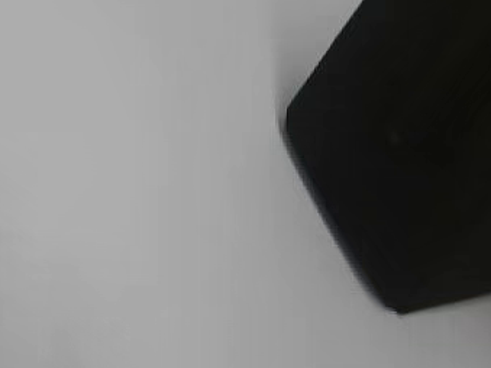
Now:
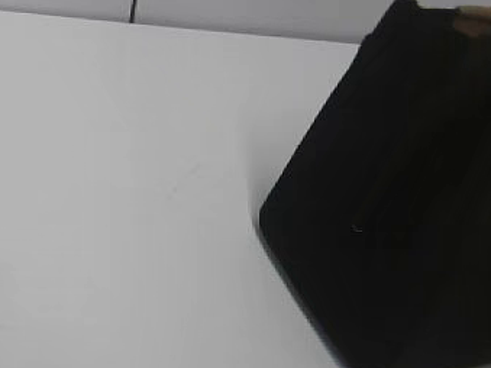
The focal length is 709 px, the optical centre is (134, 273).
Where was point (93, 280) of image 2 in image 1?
[103, 189]
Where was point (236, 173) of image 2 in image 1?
[262, 66]
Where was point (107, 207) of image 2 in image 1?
[120, 107]
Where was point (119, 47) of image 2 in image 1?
out of view
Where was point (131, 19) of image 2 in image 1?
out of view
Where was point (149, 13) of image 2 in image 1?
out of view
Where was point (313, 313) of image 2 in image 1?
[338, 228]
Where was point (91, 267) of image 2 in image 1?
[102, 175]
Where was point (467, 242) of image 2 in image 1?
out of view
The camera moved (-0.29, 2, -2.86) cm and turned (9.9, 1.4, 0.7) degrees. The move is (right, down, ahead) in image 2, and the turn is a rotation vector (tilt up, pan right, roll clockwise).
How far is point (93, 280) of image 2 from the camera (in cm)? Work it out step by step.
Match in image 1: (103, 189)
Lens distortion: small
With the camera's turn undone = (103, 189) rotated by (-9.9, -1.4, -0.7) degrees = (86, 312)
Parallax in y = 312 - 280 = 32 px
Pixels from centre = 312 - 273 = 39 px
Depth = (focal length · move down - pixels from centre · move ahead) / parallax = (709 · 2 - 39 · (-2.86)) / 32 = (1418 - (-111.54)) / 32 = 1529.54 / 32 = 47.8 cm
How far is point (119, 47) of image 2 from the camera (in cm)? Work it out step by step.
Match in image 1: out of view, so can't triangulate
Depth by eye ≈ 67.7 cm
